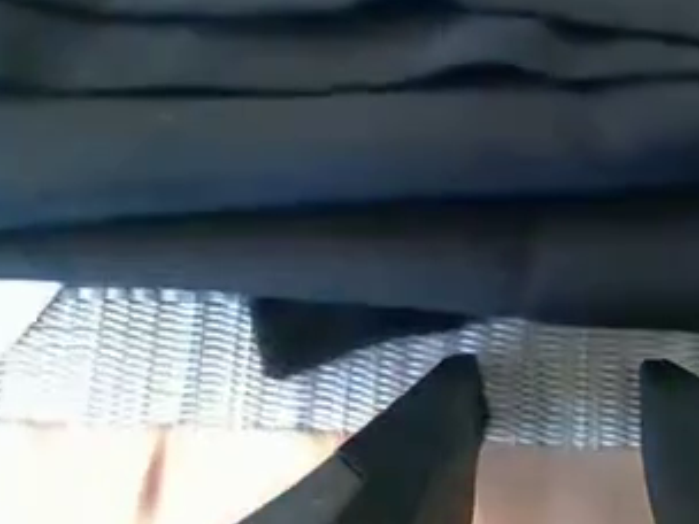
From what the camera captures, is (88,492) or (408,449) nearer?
(408,449)

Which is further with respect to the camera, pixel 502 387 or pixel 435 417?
pixel 502 387

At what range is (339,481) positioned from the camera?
69mm

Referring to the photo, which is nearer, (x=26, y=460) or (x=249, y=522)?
(x=249, y=522)

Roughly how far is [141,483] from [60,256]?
0.112 ft

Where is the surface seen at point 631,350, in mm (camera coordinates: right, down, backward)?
(42, 13, -106)

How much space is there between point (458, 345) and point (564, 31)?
0.163 feet

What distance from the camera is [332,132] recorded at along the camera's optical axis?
108 mm

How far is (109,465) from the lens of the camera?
111 millimetres

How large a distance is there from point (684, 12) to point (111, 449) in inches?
4.12

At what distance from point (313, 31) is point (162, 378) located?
0.180 feet

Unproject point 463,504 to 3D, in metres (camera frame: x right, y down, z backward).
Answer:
(0.014, 0.029, -0.087)

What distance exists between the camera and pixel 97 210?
4.41 inches

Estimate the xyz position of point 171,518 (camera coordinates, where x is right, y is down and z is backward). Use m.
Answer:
(-0.024, 0.036, -0.109)

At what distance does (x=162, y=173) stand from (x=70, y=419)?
0.04 m

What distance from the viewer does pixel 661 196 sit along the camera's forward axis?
0.10m

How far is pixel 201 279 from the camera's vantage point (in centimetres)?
11.1

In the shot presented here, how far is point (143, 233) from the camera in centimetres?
11.4

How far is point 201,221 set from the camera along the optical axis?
114 mm

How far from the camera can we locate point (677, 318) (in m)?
0.10

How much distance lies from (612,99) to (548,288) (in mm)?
29
